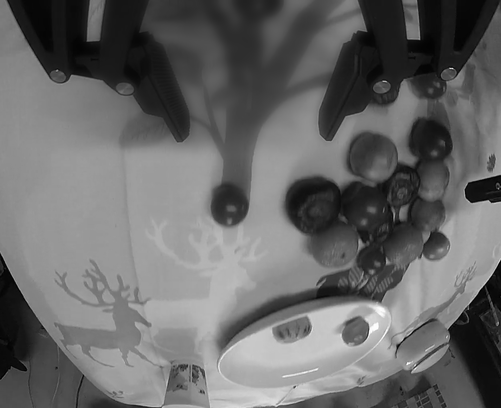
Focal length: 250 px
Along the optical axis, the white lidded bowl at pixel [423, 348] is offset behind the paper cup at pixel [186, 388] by 10.4 cm.
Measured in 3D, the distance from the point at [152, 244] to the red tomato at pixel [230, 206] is 8.3 cm.
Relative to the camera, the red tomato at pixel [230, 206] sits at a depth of 17.8 cm.
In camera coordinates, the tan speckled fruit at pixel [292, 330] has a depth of 23.9 cm.
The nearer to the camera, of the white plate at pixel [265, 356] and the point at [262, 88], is the point at [262, 88].
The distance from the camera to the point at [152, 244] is 20.2 cm.
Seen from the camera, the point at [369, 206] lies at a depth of 18.3 cm.
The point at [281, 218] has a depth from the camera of 21.3 cm.
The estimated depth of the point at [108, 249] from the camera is 19.5 cm.
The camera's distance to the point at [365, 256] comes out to 23.8 cm.
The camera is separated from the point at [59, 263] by 18.9 cm.
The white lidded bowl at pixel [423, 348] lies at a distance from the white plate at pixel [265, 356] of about 36.2 cm.
